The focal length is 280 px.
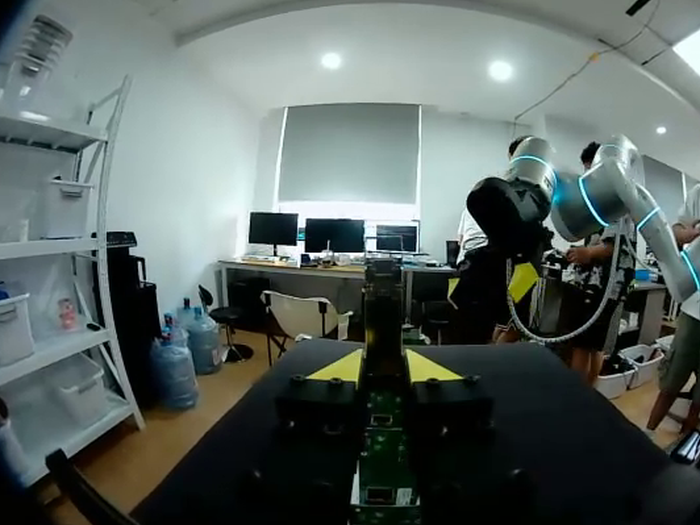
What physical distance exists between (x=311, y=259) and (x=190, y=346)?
135.9 cm

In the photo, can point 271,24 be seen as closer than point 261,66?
Yes

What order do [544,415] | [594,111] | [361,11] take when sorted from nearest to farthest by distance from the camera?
[544,415] → [361,11] → [594,111]

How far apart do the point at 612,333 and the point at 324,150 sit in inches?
130.14

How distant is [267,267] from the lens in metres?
2.489

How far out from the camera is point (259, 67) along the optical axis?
207.6cm

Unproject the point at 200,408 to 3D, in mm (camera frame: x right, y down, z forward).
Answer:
(-922, 876, 1324)

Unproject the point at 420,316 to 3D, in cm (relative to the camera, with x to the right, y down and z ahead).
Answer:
(63.4, 49.8, 244.2)

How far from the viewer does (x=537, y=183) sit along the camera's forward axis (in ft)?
1.097

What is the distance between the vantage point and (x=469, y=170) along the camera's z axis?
2757mm

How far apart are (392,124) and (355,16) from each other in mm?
1488

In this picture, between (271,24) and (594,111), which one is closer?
(271,24)

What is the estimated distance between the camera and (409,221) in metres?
2.874

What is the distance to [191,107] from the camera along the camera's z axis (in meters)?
1.876

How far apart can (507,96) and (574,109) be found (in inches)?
35.26

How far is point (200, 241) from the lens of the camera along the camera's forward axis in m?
2.291

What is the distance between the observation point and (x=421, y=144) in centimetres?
281.3

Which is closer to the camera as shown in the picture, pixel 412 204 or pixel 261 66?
pixel 261 66

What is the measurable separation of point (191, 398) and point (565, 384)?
1.747 metres

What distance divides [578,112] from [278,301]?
143.92 inches

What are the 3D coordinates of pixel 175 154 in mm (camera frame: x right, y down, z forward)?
(-1471, -848, 1832)

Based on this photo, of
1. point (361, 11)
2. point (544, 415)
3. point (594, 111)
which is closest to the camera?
point (544, 415)

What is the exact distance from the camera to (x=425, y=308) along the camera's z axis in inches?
93.21
